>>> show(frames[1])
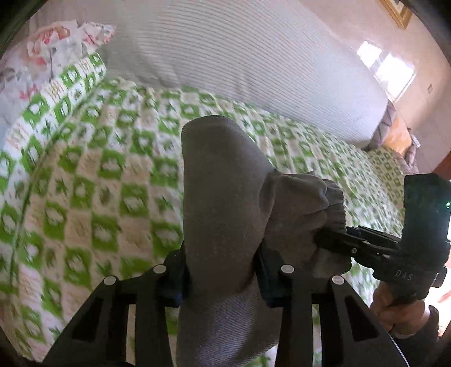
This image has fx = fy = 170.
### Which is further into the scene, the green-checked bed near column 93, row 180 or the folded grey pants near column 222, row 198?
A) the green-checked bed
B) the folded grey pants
A) the green-checked bed

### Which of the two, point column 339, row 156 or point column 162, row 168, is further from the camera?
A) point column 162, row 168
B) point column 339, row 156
B) point column 339, row 156

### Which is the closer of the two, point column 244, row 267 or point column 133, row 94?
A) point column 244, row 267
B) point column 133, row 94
A) point column 244, row 267

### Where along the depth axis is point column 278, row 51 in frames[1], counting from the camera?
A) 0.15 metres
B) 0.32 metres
B) 0.32 metres

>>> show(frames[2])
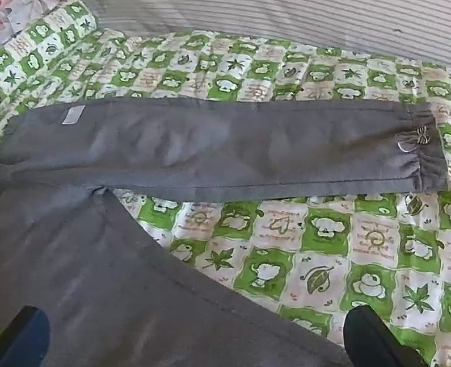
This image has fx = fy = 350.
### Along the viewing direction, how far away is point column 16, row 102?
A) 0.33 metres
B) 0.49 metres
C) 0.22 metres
B) 0.49 metres

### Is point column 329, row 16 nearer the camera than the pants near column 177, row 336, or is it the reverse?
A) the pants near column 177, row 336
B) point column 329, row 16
A) the pants near column 177, row 336

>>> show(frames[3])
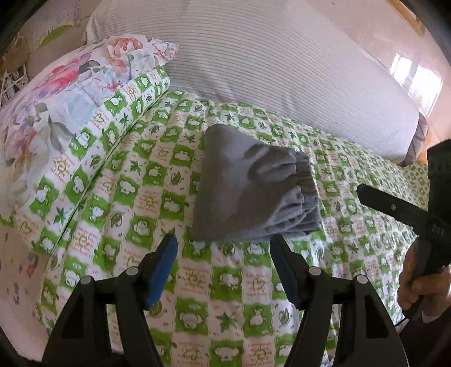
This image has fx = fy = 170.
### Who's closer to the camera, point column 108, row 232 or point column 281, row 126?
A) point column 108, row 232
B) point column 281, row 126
A) point column 108, row 232

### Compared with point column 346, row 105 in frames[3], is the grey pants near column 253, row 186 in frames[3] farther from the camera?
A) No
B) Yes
A) No

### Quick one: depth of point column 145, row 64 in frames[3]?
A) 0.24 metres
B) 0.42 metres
A) 0.24 metres

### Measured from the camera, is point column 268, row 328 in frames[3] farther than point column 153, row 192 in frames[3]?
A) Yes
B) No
B) No

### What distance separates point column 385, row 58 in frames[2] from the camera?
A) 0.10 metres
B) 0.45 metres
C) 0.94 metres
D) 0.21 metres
B) 0.45 metres

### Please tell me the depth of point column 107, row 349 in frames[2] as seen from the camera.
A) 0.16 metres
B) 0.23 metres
B) 0.23 metres

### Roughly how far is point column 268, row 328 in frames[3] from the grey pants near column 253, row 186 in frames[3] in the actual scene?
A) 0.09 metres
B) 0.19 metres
B) 0.19 metres

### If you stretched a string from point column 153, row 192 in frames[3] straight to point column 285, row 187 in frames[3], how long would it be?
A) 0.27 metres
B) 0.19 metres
B) 0.19 metres

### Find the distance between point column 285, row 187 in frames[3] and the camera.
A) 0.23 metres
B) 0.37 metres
A) 0.23 metres

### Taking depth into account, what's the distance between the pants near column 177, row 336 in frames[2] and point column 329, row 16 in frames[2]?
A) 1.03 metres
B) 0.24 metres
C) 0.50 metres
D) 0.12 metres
C) 0.50 metres

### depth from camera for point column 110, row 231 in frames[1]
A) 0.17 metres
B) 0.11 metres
A) 0.17 metres

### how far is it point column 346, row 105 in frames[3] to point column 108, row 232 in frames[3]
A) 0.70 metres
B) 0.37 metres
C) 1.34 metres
A) 0.70 metres

